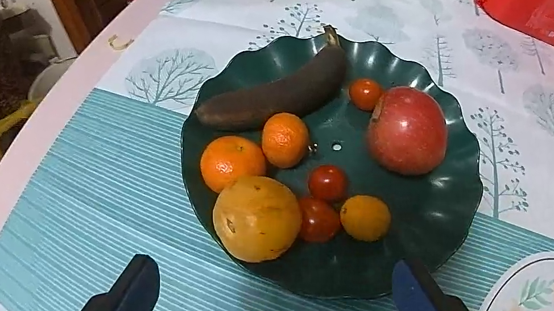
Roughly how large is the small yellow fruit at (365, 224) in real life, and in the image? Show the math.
True span ≈ 3.1 cm
Edges: (365, 195), (365, 241)
Apparent span = 241 − 195 = 46 px
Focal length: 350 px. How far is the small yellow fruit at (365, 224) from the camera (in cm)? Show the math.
Depth = focal length × true span / apparent span = 350 × 3.1 / 46 = 23.6 cm
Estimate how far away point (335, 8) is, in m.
0.388
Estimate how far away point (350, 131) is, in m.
0.288
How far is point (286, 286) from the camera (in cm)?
20.5
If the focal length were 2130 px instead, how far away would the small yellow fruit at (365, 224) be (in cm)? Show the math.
Depth = focal length × true span / apparent span = 2130 × 3.1 / 46 = 143.5 cm
